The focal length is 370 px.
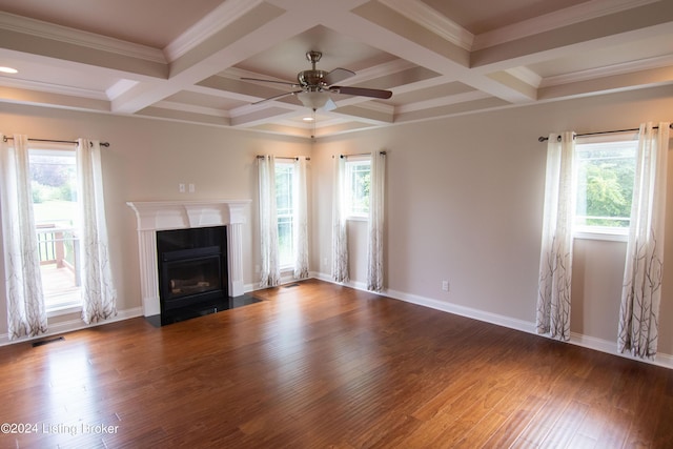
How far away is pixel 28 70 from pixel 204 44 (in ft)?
6.71

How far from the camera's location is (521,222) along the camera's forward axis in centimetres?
430

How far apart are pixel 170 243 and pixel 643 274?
5319mm

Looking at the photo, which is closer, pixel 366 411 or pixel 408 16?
pixel 408 16

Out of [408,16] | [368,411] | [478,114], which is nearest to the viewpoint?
[408,16]

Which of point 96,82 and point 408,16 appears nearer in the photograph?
point 408,16

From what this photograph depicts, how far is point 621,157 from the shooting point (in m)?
3.64

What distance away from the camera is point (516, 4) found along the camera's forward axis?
2318 mm

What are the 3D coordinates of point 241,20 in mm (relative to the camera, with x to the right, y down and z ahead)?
(-576, -1235, 2268)

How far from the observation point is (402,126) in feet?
17.4

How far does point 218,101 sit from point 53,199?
218 centimetres

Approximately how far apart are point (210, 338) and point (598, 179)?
441cm

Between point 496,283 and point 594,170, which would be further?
point 496,283

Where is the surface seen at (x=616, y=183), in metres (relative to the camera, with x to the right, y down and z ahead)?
(2.75, -0.40, 3.68)

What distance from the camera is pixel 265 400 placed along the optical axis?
2.94 metres

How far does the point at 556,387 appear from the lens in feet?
10.2

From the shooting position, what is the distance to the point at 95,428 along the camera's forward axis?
2604 millimetres

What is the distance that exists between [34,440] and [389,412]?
2.42 metres

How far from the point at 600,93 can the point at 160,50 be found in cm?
398

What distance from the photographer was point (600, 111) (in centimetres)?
367

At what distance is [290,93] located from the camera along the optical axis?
115 inches

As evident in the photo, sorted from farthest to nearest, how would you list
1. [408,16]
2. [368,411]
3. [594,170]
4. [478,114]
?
[478,114] > [594,170] > [368,411] > [408,16]

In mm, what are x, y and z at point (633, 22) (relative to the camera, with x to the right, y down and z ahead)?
(1739, -1182, 2193)
